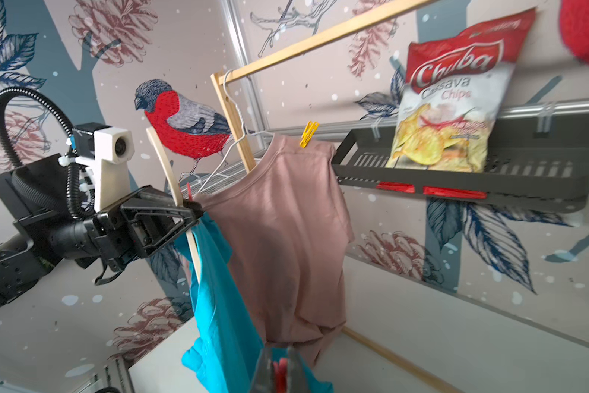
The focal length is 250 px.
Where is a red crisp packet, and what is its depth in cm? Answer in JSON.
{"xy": [459, 69], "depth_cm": 41.8}
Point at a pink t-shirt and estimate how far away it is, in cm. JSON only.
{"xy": [281, 215], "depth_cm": 55.3}
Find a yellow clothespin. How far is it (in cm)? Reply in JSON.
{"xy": [306, 138], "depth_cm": 53.1}
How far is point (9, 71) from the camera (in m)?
0.533
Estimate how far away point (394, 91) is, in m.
0.582
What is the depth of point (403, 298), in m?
0.677
